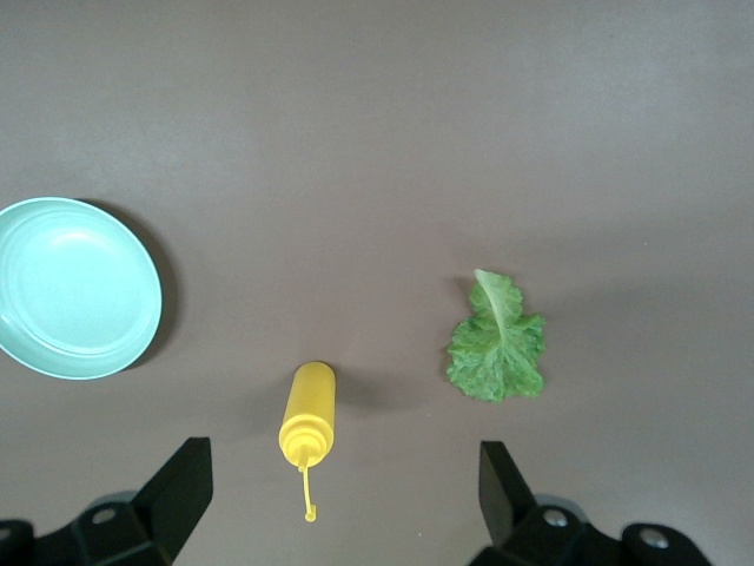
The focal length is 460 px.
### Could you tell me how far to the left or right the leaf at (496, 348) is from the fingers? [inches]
It's 5.6 in right.

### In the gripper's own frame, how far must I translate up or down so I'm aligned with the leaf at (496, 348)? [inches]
It's 1.9 in down.

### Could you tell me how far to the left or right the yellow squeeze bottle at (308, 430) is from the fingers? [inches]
It's 1.9 in left.

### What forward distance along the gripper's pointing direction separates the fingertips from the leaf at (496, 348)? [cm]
About 33.5 cm.

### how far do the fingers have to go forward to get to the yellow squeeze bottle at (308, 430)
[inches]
8.5 in or so.

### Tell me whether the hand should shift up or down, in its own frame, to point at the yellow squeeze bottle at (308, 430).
Move the gripper down.

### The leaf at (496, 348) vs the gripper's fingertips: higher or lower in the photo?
In the photo, the leaf at (496, 348) appears higher than the gripper's fingertips.

